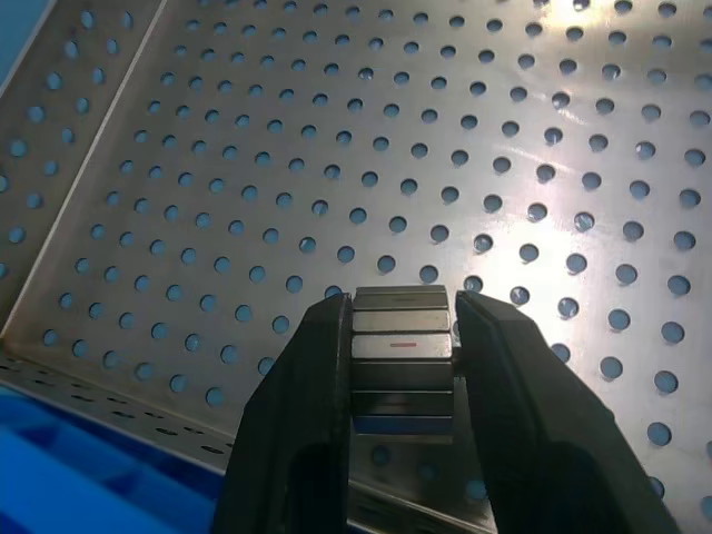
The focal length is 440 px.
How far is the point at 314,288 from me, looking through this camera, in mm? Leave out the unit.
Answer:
153
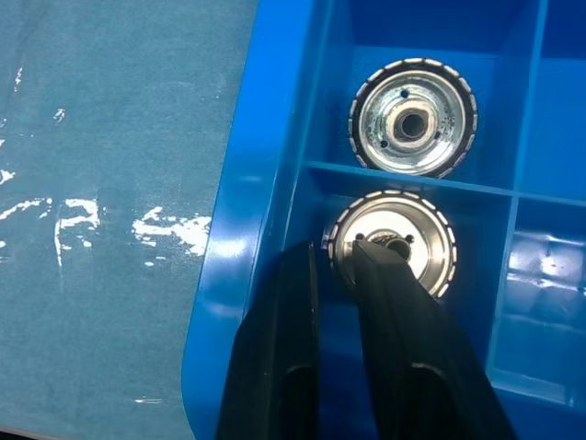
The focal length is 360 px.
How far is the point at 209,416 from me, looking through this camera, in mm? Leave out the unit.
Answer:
83
